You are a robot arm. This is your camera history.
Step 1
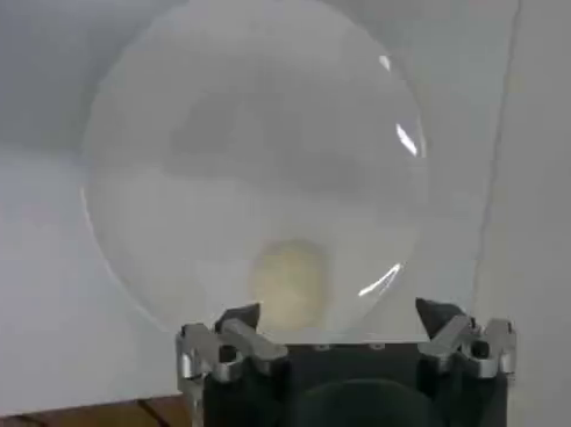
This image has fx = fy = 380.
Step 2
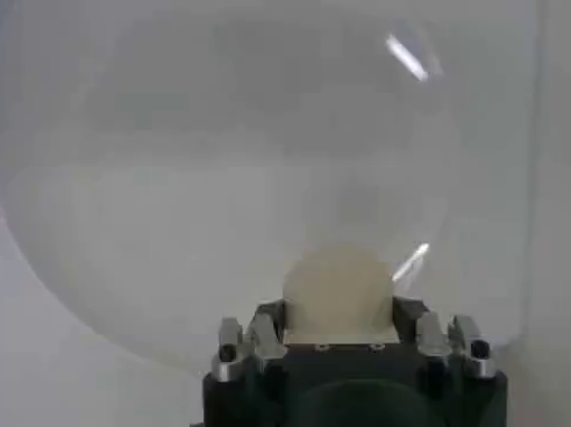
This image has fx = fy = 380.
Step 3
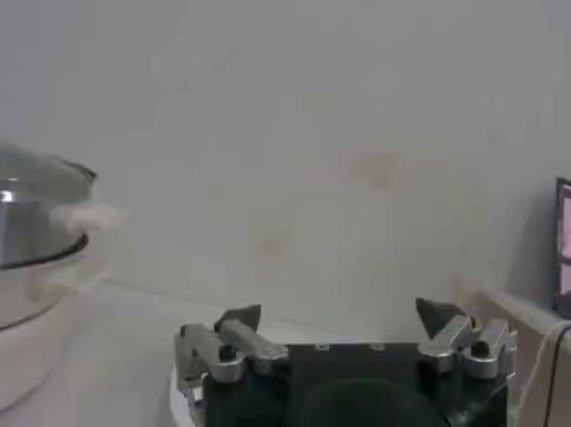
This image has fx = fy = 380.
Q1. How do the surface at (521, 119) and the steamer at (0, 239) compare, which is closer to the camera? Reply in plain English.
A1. Pretty sure it's the steamer at (0, 239).

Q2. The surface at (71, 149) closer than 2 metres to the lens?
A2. yes

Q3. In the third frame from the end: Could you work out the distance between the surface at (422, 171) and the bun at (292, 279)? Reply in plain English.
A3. About 0.184 metres, straight-line.

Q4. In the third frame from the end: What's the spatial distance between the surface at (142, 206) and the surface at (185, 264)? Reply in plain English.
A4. approx 0.060 metres

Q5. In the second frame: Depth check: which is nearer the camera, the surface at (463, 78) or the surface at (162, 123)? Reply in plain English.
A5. The nearer one is the surface at (162, 123).

